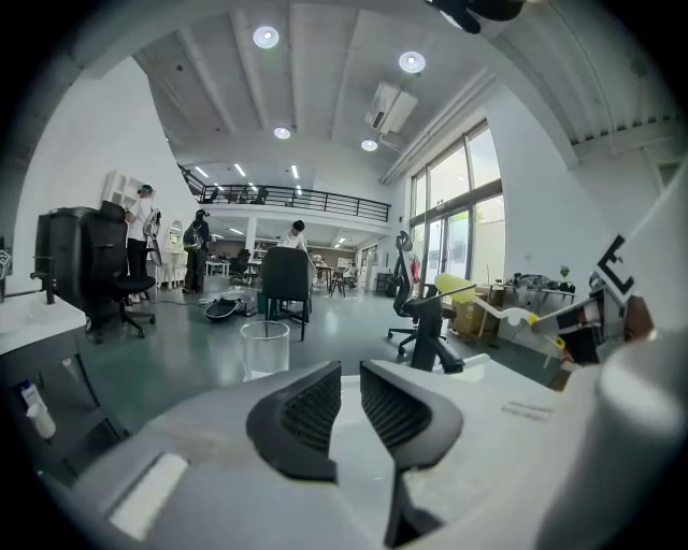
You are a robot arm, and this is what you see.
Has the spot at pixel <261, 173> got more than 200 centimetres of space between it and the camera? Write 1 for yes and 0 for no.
1

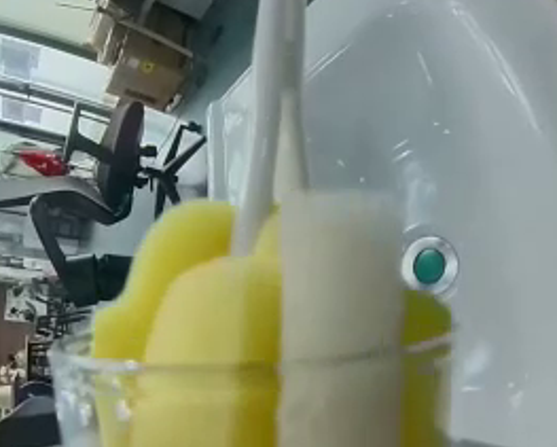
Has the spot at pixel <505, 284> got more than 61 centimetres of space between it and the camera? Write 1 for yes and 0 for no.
0

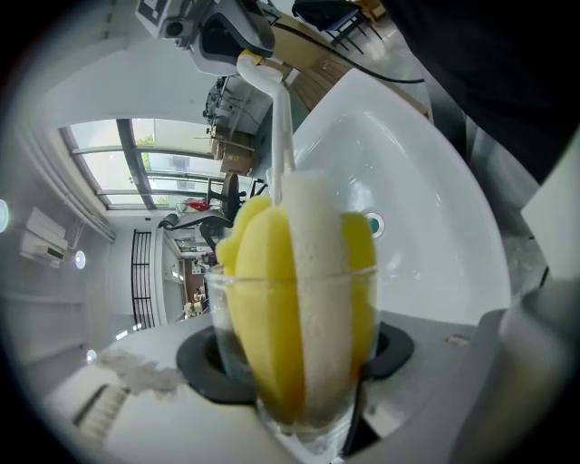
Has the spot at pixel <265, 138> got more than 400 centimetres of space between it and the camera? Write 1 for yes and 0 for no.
0

